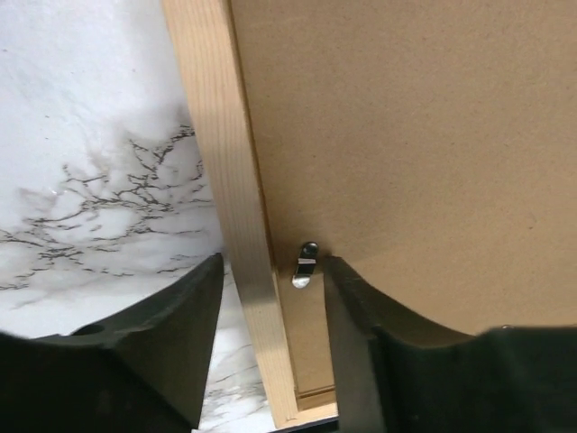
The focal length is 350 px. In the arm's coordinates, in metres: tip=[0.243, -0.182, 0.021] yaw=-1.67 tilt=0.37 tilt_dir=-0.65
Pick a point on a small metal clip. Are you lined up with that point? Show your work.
Small metal clip: pixel (309, 250)
Spot straight below the gripper: (275, 265)
Gap right in the image ≈ 0.016 m
Gap up in the image ≈ 0.004 m
Image right, in the arm's axes = (cos(yaw), sin(yaw)) = (cos(-1.67), sin(-1.67)) = (-0.099, -0.995)
Image up, in the arm's axes = (-sin(yaw), cos(yaw)) = (0.995, -0.099)
Move = gap right * image right + gap up * image up = 0.016 * (-0.099, -0.995) + 0.004 * (0.995, -0.099) = (0.002, -0.016) m
New position = tip + move = (0.243, -0.182) + (0.002, -0.016) = (0.245, -0.198) m
Distance to move = sqrt(0.002^2 + (-0.016)^2) = 0.016 m
Lined up (within 0.02 m)? 0.016 < 0.02, so yes
